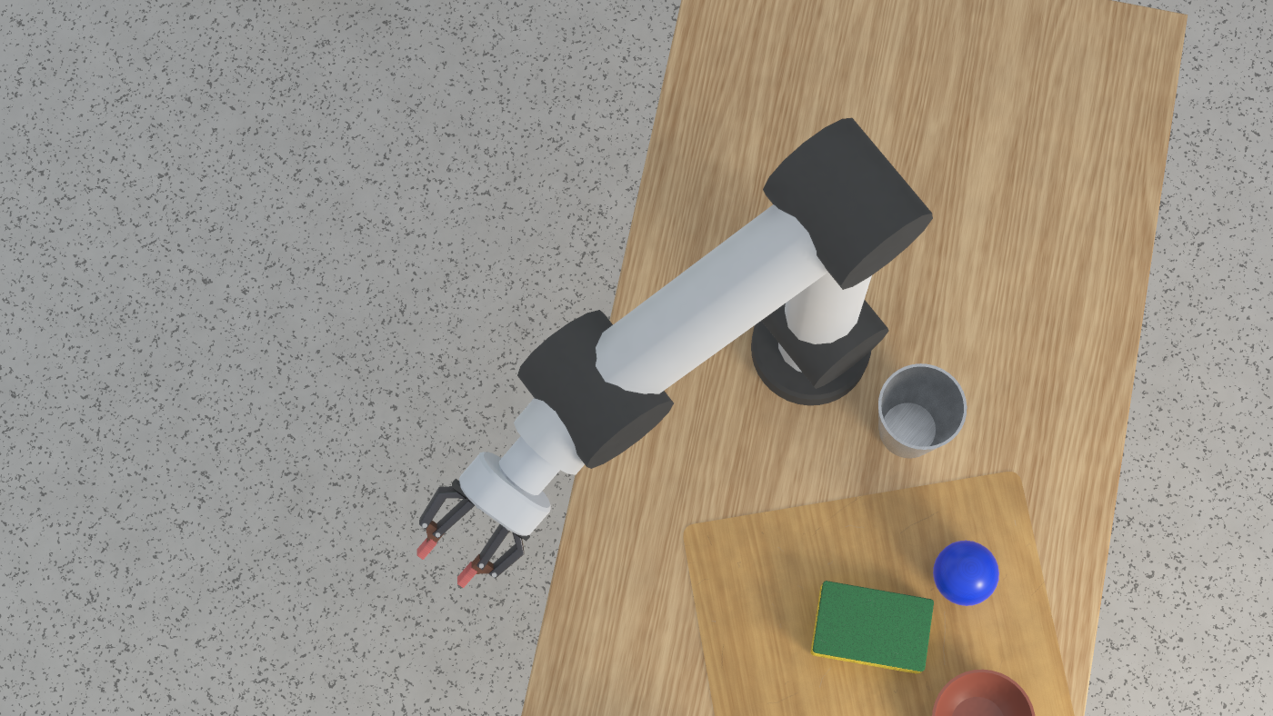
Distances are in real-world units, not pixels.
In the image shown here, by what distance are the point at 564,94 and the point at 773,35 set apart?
70.9 cm

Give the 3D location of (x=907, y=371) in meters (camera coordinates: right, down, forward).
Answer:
(0.277, 0.013, 1.928)

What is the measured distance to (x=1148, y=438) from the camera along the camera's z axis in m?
2.652

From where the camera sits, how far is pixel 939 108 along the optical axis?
82.98 inches

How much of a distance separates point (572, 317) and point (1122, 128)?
89.3 centimetres

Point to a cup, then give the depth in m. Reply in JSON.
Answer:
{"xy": [920, 410], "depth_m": 2.014}

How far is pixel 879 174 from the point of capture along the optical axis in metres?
1.528

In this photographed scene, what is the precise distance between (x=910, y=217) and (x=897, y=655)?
58.0 cm

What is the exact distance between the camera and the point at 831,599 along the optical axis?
6.347 feet

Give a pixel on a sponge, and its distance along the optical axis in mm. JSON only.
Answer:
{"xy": [872, 627], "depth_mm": 1927}

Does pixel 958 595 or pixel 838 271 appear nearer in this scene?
pixel 838 271

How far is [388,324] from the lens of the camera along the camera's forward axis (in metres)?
2.698

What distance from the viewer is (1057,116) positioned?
210.5 centimetres

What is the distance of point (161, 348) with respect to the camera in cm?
269.0

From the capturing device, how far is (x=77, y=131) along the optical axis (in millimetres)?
2776

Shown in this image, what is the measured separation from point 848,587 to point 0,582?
4.208ft

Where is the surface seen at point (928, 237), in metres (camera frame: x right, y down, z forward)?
(0.320, -0.132, 2.068)

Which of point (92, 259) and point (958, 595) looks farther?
point (92, 259)

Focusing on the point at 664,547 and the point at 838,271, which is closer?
the point at 838,271
